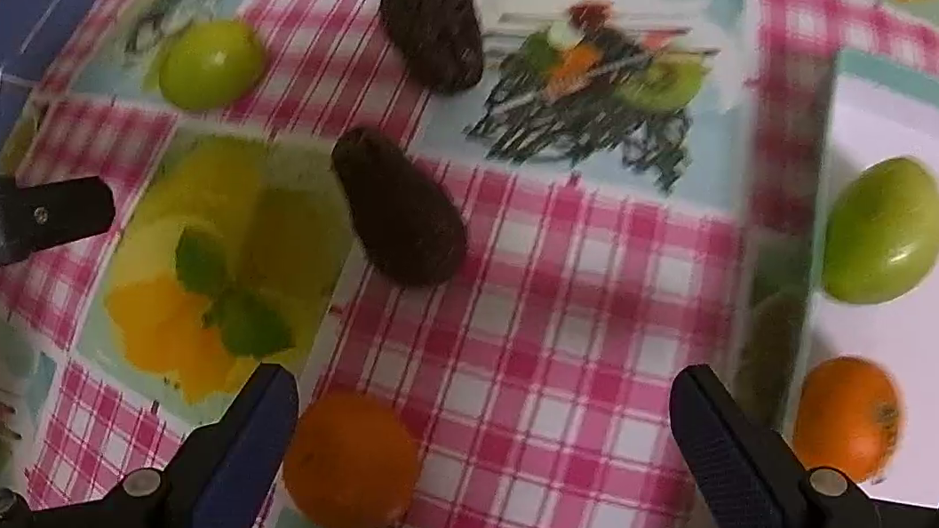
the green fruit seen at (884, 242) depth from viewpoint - 119 millimetres
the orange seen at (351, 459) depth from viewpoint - 123 millimetres
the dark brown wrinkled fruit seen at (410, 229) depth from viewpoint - 146 millimetres
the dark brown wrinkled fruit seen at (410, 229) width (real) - 26 millimetres
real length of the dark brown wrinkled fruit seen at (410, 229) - 51 millimetres
